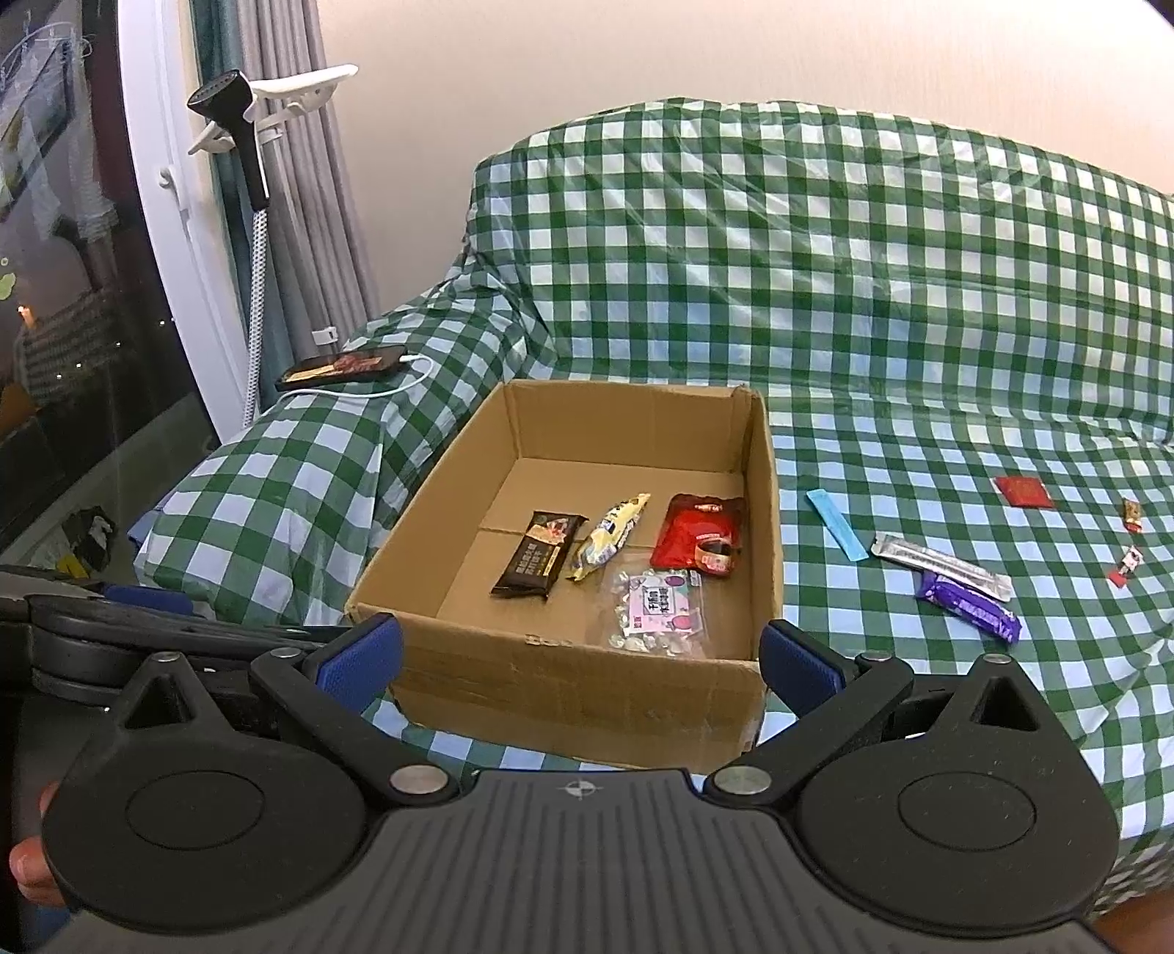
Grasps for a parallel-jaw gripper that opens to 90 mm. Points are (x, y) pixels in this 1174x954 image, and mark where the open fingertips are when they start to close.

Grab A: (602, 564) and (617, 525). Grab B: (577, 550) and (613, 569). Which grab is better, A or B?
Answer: B

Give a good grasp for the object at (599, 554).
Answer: [[591, 521], [637, 564]]

